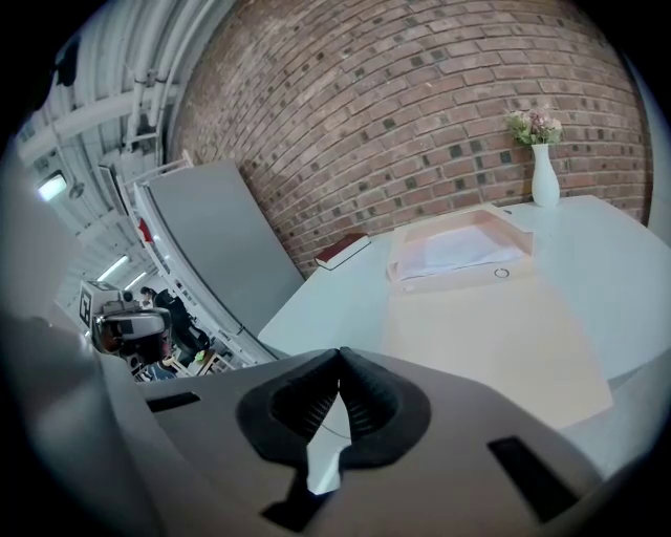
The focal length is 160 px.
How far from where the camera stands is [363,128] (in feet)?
1.66

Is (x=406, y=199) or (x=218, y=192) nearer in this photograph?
(x=406, y=199)

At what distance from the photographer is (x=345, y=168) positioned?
0.64 metres

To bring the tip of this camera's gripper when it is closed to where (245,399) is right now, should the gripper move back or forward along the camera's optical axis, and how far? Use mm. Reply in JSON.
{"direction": "back", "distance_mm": 61}

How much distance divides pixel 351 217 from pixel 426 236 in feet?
1.32

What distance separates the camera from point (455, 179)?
480 millimetres

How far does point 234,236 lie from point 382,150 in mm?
850

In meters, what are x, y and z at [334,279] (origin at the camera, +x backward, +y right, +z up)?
(-0.579, -0.017, -0.029)

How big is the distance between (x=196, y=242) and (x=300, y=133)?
28.75 inches

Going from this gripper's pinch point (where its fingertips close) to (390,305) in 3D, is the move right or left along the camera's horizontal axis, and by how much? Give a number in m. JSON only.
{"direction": "right", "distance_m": 0.121}

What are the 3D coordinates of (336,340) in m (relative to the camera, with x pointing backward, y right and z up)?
(-0.336, -0.008, -0.153)

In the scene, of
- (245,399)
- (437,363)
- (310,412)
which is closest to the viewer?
(245,399)

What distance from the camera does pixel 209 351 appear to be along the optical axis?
5.175 ft

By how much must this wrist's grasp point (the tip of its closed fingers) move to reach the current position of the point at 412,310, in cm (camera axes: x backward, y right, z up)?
(-19.0, 15.3, -2.6)

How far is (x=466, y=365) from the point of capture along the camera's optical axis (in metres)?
0.17

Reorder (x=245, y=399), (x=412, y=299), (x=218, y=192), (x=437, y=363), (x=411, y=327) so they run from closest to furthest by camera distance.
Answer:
(x=245, y=399) → (x=437, y=363) → (x=411, y=327) → (x=412, y=299) → (x=218, y=192)

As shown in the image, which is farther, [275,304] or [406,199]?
[275,304]

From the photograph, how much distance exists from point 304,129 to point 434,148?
57.6 cm

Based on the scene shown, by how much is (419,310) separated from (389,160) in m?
0.59

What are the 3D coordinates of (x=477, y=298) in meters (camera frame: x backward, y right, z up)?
(-0.237, 0.256, -0.049)

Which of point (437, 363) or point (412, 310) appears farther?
point (412, 310)

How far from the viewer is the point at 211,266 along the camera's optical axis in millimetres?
665

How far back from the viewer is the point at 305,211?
2.859 feet

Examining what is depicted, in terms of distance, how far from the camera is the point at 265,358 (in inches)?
32.29

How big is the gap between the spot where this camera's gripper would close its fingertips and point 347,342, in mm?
231

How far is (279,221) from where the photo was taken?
1.01m

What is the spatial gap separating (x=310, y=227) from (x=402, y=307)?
76.1cm
